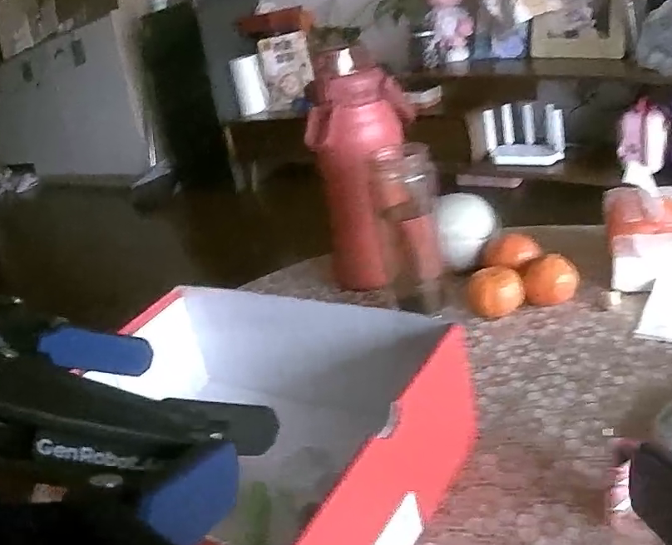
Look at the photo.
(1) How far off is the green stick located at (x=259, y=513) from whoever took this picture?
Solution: approximately 0.42m
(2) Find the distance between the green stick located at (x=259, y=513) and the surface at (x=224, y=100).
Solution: approximately 2.41m
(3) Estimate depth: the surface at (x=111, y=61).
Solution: approximately 2.97m
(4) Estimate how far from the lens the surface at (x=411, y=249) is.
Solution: approximately 0.57m
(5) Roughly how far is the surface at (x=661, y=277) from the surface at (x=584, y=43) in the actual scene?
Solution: approximately 1.55m
